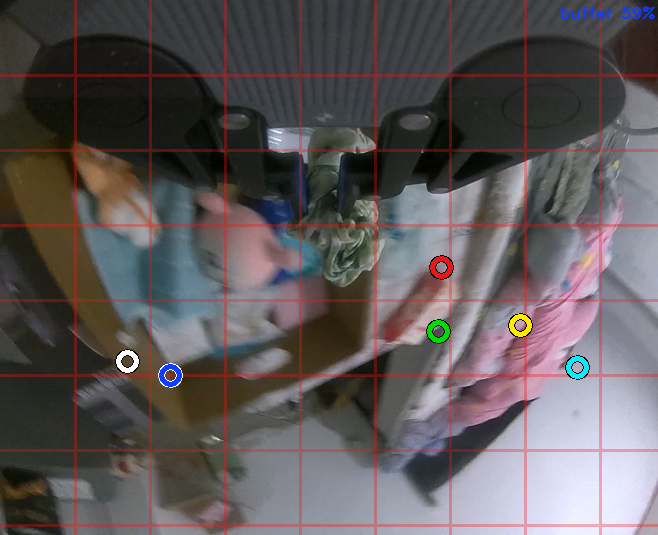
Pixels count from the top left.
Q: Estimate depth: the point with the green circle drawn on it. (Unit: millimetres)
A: 895
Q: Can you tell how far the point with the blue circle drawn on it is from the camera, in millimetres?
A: 376
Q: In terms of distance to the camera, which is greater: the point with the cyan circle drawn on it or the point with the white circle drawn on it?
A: point with the cyan circle drawn on it
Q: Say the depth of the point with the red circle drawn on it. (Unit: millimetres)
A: 649
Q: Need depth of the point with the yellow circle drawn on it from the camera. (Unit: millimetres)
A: 1127
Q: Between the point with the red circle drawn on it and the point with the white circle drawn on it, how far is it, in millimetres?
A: 618
